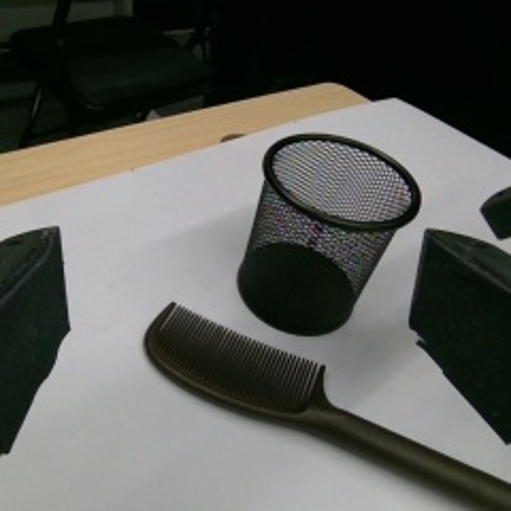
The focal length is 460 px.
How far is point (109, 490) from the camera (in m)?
0.219
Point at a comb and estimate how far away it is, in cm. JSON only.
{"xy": [258, 380], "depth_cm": 26.7}
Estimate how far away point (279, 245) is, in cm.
26.6
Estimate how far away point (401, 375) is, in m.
0.290
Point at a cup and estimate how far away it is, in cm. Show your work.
Position in the image: (341, 194)
Edges: (307, 334), (351, 141)
Size in pixels = √((351 - 307)² + (334 - 141)²) = 198 px
True size ≈ 12.6 cm
Depth = focal length · true size / size in pixels = 460 · 12.6 / 198 = 29.3 cm
